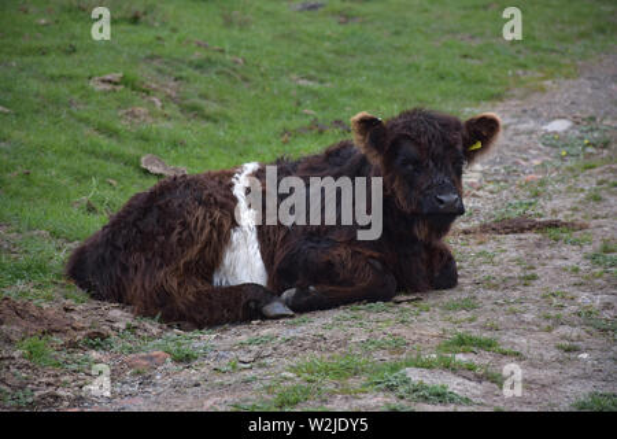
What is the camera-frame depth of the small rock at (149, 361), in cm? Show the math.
Edge pixels: (125, 364), (169, 357)
Real size parallel to the image plane ~ 32.5 cm
Size in pixels = sqrt((169 - 125)**2 + (364 - 357)**2) = 45 px
Focal length ~ 740 px
Depth = focal length * real size / size in pixels = 740 * 32.5 / 45 = 534.4 cm
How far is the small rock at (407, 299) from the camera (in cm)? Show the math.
Edge pixels: (392, 300), (422, 297)
Real size parallel to the image plane ~ 28.3 cm
Size in pixels = sqrt((422 - 392)**2 + (300 - 297)**2) = 30 px
Depth = focal length * real size / size in pixels = 740 * 28.3 / 30 = 698.1 cm
